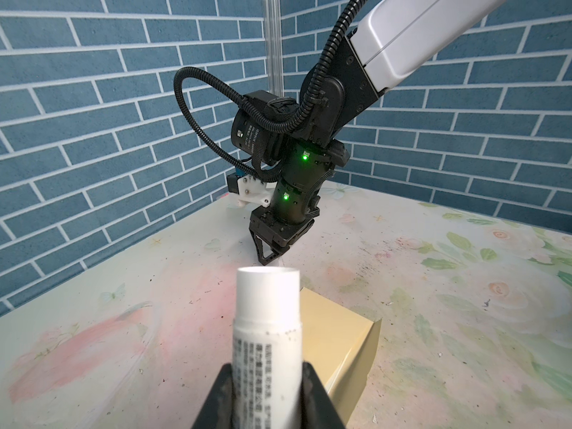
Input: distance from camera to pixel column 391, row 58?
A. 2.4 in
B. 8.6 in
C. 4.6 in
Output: B
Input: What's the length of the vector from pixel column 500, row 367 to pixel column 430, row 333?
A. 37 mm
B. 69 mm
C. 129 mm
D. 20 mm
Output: B
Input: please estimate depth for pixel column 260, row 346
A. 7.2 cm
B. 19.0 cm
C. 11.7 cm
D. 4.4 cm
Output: A
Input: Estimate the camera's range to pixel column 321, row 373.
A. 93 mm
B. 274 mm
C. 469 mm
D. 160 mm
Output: B
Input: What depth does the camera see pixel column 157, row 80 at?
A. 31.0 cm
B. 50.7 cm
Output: B
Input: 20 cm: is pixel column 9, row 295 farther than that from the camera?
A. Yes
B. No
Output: A
